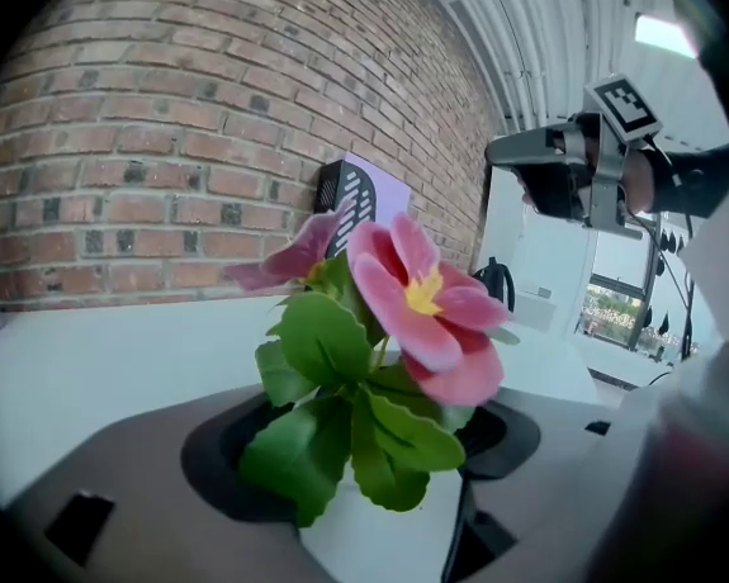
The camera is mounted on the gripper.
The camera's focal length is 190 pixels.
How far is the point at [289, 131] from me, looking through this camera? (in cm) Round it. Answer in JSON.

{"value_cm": 32}

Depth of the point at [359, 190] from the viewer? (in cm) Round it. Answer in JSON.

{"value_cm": 39}

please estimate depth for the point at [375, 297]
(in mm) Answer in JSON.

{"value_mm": 80}

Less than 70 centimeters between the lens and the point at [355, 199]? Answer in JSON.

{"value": true}

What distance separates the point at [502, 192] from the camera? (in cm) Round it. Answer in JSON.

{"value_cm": 111}

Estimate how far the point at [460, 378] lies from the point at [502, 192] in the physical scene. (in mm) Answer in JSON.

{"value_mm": 1624}

